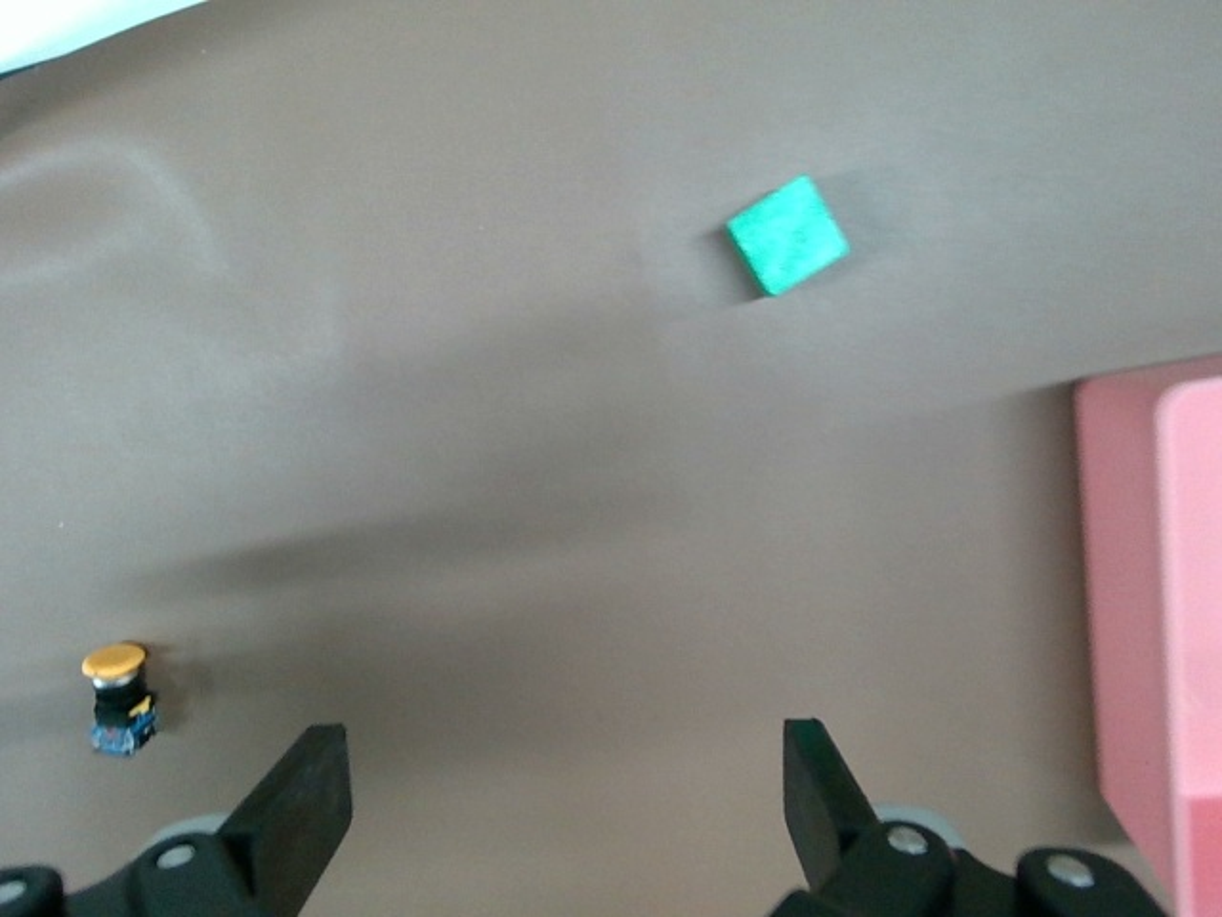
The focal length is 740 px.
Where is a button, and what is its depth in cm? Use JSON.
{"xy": [121, 698], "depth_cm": 54.2}
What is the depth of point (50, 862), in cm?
62.0
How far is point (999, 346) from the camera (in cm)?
44.9
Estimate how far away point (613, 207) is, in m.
0.452
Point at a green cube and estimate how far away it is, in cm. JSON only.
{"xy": [787, 234], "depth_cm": 40.0}
